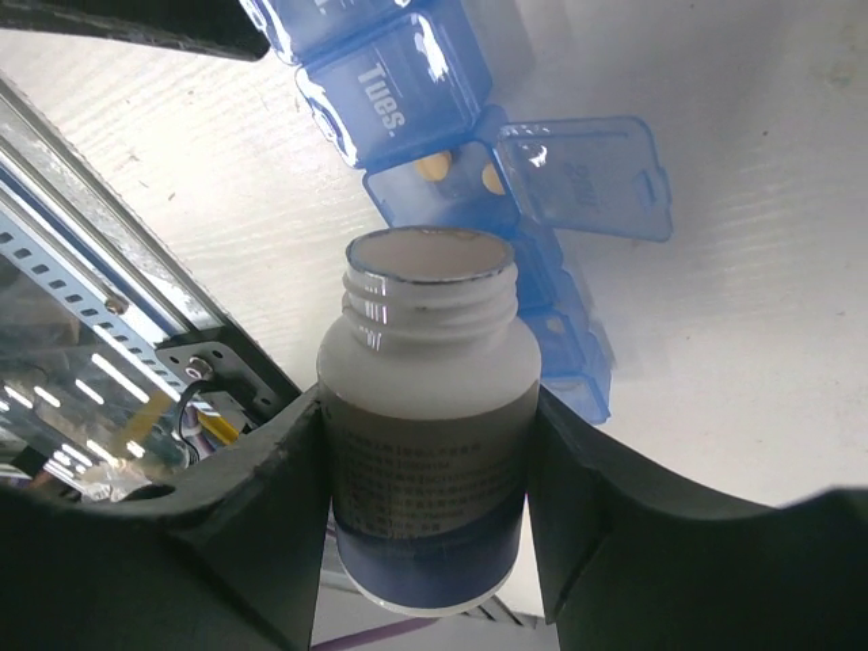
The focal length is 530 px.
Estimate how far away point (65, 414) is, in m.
0.454
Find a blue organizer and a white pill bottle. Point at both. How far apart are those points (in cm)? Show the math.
Blue organizer: at (404, 87), depth ≈ 11.9 cm
White pill bottle: at (429, 362), depth ≈ 10.0 cm
Offset across the image ≈ 6.1 cm
Depth offset = 11.9 − 10.0 = 1.9 cm
Total distance = √(offset across the image² + depth offset²) = √(6.1² + 1.9²) = 6.4 cm
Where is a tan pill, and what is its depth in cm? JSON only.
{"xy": [431, 168], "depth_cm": 14.4}
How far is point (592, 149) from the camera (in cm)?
10.6
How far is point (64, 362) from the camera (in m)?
0.368
